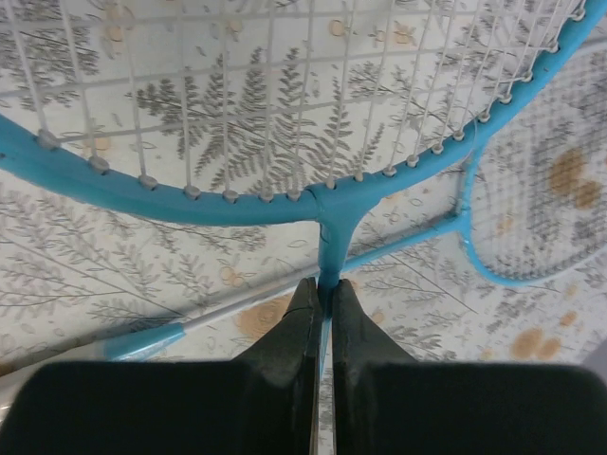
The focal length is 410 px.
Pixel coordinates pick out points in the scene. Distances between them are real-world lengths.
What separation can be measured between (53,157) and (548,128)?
325 mm

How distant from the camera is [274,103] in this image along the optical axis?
0.23 metres

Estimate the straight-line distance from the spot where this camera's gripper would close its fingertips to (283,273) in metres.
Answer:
0.13

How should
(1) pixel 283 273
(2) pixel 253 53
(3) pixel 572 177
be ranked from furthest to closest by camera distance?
(3) pixel 572 177 > (1) pixel 283 273 > (2) pixel 253 53

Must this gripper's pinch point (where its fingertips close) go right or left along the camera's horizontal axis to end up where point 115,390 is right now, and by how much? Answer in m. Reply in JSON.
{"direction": "left", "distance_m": 0.024}

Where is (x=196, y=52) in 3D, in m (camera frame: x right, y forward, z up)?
(-0.054, 0.211, 0.088)

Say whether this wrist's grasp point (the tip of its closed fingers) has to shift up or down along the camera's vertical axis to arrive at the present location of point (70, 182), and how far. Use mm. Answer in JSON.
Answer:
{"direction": "up", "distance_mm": 29}

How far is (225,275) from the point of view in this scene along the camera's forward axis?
0.27 meters

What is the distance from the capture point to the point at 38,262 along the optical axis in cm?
22.9

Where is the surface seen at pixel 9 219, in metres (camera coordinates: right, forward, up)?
(-0.149, 0.216, 0.004)

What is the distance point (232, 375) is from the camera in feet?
0.11

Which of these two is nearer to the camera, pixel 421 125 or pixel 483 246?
pixel 421 125

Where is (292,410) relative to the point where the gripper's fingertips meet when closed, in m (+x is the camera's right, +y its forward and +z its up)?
(-0.010, -0.099, -0.002)

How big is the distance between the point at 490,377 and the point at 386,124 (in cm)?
24.3

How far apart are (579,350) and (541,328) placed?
9.0 centimetres

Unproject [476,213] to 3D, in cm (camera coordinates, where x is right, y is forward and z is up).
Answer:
(13.5, 31.2, 1.1)

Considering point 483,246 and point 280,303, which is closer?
point 280,303

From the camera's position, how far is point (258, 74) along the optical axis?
0.22 m

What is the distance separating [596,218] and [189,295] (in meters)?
0.35

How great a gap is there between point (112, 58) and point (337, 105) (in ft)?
0.39

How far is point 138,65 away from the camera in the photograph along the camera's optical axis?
8.12 inches

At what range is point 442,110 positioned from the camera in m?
0.27

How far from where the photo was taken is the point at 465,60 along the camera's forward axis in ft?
0.84

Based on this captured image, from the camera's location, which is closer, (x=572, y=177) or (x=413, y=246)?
(x=413, y=246)

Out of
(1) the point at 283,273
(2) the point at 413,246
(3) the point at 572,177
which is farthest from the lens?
(3) the point at 572,177

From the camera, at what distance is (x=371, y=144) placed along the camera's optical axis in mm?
261

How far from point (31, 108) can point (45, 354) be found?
14.3cm
